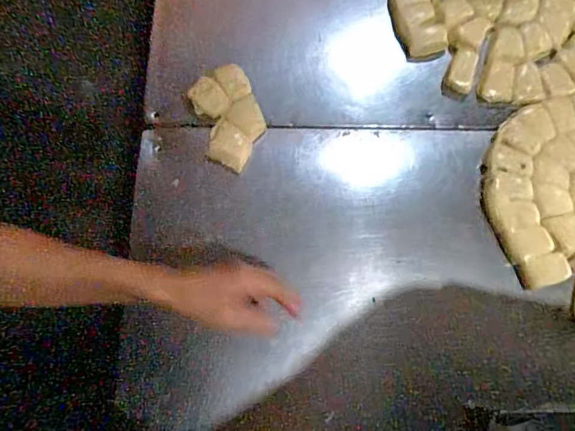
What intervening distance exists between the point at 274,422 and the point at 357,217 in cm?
27.6

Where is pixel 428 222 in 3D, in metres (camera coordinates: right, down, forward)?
(0.189, 0.009, 0.573)

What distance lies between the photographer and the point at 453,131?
61.8 centimetres

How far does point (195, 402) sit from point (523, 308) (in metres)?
0.42

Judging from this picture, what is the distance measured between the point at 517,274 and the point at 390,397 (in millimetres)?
230

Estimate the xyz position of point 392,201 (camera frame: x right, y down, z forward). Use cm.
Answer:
(14.2, -1.9, 57.9)

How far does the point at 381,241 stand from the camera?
559 mm

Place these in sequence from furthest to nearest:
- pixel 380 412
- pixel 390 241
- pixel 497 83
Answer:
1. pixel 497 83
2. pixel 390 241
3. pixel 380 412

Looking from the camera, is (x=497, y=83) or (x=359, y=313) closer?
(x=359, y=313)

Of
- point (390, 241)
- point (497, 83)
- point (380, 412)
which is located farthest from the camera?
point (497, 83)

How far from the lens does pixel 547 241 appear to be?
549 millimetres

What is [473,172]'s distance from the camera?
0.59m

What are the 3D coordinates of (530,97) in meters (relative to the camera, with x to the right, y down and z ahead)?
(0.349, -0.169, 0.613)

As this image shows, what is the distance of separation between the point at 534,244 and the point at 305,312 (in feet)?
1.01

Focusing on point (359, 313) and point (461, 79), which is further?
point (461, 79)

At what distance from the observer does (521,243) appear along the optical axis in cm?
55.5

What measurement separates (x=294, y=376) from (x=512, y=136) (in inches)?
17.25

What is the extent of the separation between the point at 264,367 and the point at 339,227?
20.2cm

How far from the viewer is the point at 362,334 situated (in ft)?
1.74

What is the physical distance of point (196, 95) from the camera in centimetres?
60.1

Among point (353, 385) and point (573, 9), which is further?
point (573, 9)

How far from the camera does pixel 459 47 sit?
2.082 ft

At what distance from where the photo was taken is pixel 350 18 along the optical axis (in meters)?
0.75
